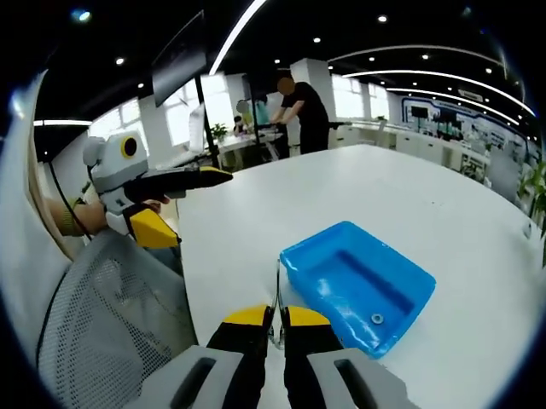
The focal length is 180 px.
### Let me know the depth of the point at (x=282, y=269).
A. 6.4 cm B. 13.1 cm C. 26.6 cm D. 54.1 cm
C

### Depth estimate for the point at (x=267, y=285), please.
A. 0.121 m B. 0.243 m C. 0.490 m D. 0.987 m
B

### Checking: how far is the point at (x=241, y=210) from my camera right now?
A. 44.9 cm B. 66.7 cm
A

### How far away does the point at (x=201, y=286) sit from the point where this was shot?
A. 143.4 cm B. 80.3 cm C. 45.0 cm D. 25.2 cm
D

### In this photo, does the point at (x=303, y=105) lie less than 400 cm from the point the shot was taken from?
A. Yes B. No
A

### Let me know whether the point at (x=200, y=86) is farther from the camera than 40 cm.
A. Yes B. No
A

